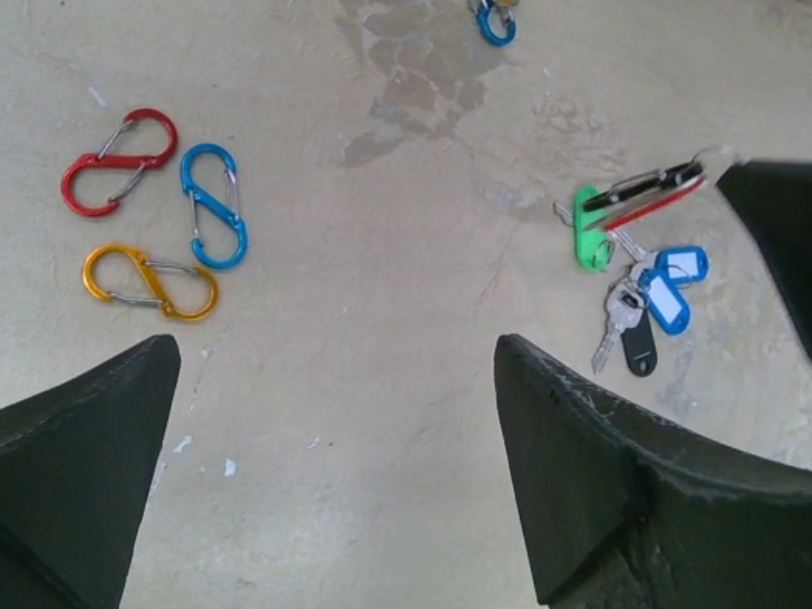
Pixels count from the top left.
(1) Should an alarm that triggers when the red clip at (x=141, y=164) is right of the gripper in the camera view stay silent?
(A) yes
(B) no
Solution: A
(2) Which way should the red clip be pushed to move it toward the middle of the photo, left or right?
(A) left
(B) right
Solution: B
